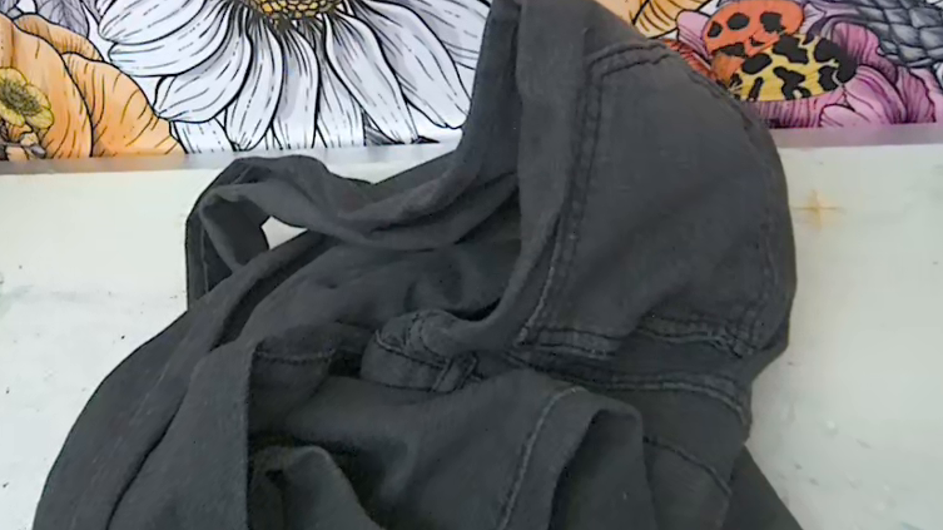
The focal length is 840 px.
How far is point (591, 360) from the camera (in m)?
0.332
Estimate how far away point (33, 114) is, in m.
0.707
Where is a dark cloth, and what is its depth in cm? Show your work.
Position in the image: (477, 435)
Endpoints: (66, 439), (747, 439)
Apparent span = 747 - 66 = 681 px
Actual span ≈ 26.4 cm
Depth = focal length · actual span / apparent span = 840 · 26.4 / 681 = 32.6 cm
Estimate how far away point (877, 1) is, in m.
0.477
